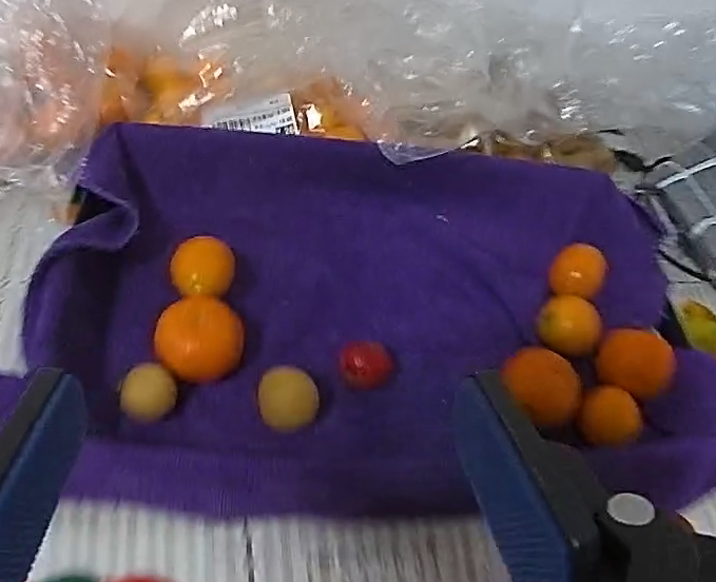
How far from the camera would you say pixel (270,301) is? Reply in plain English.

Seen from the camera, pixel (270,301) lies at a depth of 13.0in.

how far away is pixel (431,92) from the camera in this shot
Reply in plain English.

The depth of pixel (431,92) is 15.7in.

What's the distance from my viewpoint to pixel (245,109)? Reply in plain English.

Seen from the camera, pixel (245,109) lies at a depth of 15.0in.

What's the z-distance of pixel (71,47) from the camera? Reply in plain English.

The picture puts pixel (71,47) at a depth of 13.3in.

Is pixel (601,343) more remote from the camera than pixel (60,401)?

Yes.

